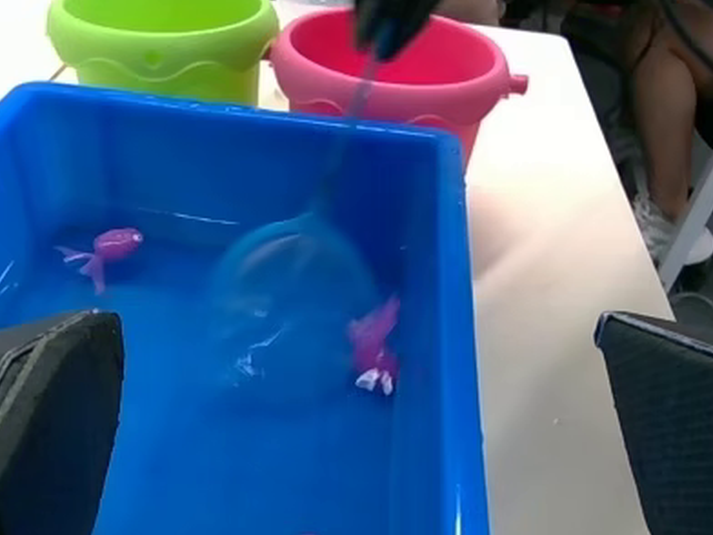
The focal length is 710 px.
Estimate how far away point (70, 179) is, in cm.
31.0
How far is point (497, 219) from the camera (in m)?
0.396
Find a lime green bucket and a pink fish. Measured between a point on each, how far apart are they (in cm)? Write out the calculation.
Lime green bucket: pixel (173, 48), depth: about 31.2 cm
Pink fish: pixel (375, 366), depth: about 27.0 cm
Offset across the image: about 16.4 cm
Depth offset = 31.2 - 27.0 = 4.2 cm
Total distance = sqrt(offset across the image^2 + depth offset^2) = sqrt(16.4^2 + 4.2^2) = 16.9 cm
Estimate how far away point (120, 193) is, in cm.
31.3
